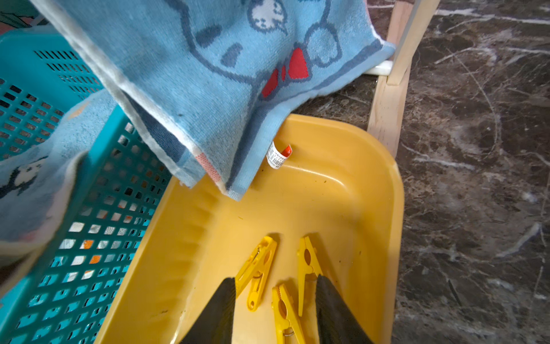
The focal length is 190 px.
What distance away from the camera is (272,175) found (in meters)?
0.200

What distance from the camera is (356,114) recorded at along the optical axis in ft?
0.695

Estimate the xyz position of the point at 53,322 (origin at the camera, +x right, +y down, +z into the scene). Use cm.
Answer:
(-14.5, 8.9, 12.7)

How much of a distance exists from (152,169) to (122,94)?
7.3 centimetres

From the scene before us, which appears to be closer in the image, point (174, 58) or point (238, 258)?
point (174, 58)

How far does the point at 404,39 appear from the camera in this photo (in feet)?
0.530

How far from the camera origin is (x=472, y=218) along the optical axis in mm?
156

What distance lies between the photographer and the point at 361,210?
164mm

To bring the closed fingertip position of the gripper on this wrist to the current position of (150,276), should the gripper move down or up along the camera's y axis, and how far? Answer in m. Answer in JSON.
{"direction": "down", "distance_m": 0.019}

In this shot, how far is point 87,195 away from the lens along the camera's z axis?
0.390 ft

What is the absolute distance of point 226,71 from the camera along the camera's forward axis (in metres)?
0.127

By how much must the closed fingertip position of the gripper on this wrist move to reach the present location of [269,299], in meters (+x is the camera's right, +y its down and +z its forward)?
(-0.003, 0.046, 0.068)

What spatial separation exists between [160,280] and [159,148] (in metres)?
0.097

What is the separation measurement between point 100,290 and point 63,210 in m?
0.090

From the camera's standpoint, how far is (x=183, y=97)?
11.2cm

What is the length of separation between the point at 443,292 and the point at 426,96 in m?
0.171

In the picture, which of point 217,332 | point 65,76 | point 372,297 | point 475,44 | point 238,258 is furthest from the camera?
point 65,76

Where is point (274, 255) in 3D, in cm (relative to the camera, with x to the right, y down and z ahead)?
(0.2, 6.6, 17.4)

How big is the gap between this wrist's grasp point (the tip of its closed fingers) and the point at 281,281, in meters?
0.078

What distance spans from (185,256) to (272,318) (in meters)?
0.090

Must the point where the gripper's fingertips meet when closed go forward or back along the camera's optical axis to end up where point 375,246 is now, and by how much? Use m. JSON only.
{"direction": "forward", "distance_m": 0.030}

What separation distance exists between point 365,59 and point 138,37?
19.9 cm

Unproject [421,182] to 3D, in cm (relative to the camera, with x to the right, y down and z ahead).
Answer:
(13.4, 0.5, 17.3)

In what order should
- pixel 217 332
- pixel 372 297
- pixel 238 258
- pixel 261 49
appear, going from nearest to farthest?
1. pixel 217 332
2. pixel 372 297
3. pixel 261 49
4. pixel 238 258

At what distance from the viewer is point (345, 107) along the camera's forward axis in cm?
21.8

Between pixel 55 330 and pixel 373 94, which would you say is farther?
pixel 373 94

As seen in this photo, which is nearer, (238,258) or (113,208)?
(113,208)
